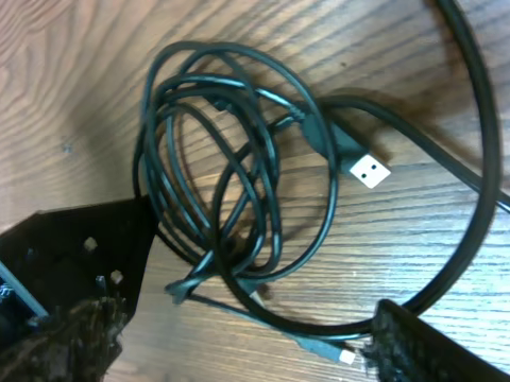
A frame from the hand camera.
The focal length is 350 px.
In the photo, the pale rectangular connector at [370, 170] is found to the right of the gripper.
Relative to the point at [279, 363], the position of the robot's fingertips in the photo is higher.
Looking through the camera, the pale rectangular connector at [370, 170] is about 14.7cm away.
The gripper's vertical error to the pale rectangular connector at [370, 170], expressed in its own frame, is 1.8cm up.
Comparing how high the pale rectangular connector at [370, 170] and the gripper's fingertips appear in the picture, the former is higher.
